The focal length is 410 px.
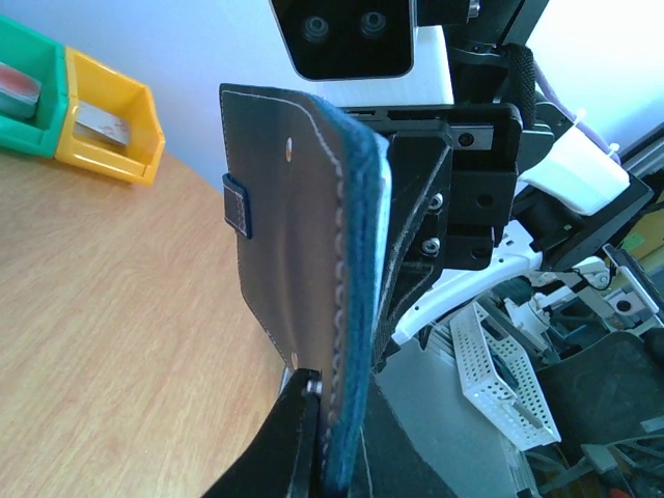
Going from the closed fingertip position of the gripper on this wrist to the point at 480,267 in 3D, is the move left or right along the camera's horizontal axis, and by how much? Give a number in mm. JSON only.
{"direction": "right", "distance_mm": 68}

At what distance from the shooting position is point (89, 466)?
322 millimetres

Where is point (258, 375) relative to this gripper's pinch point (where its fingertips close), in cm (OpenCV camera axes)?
(-8.8, 12.7, 41.0)

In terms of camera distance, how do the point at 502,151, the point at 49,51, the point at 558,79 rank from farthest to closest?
the point at 558,79
the point at 49,51
the point at 502,151

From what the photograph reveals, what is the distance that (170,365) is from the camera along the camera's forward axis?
16.94 inches

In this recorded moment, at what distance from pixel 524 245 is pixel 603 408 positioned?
6.010ft

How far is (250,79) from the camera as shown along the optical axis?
25.95 inches

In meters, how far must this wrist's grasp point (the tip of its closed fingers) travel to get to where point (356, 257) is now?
0.044

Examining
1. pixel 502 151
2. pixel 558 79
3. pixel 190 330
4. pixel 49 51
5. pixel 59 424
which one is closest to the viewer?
pixel 502 151

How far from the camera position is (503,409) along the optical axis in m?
0.782

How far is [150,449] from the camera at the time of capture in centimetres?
36.1

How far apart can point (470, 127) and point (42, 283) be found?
0.418 m

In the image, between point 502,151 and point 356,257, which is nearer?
point 356,257

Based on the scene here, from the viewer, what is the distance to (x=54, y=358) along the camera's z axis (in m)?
0.356

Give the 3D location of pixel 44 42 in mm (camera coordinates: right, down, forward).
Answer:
(-371, -266, 524)

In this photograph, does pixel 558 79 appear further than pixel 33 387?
Yes

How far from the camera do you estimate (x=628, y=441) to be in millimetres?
1681

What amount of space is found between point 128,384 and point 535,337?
1.316m

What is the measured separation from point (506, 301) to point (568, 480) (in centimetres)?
79.6

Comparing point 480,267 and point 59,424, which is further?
point 59,424

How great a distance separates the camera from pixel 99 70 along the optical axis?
57.5cm

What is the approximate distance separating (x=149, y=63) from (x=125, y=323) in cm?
45.2

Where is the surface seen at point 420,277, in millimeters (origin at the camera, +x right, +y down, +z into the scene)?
(35, 12, 156)

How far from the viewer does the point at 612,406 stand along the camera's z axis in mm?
1770

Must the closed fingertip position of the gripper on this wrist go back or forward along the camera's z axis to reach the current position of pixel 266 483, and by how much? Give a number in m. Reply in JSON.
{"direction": "back", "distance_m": 0.044}

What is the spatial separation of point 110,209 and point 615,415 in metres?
2.102

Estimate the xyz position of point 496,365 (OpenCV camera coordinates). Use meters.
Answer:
(0.393, 0.281, 0.947)
